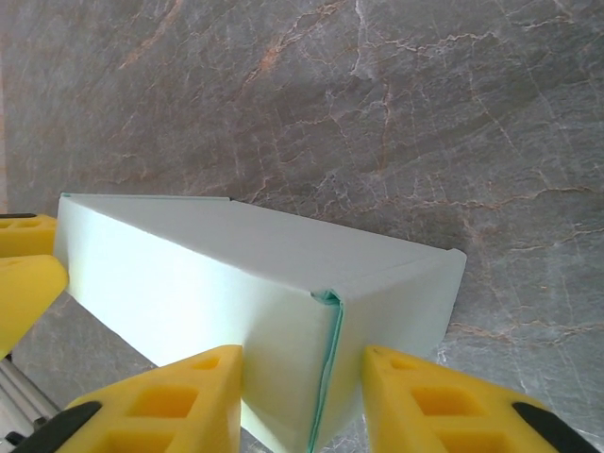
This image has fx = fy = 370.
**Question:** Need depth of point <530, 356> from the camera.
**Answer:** roughly 144 mm

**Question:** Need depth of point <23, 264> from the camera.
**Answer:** roughly 145 mm

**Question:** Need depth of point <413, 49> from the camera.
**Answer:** roughly 167 mm

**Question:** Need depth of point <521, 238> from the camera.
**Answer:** roughly 144 mm

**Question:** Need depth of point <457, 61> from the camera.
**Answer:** roughly 156 mm

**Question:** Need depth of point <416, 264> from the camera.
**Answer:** roughly 117 mm

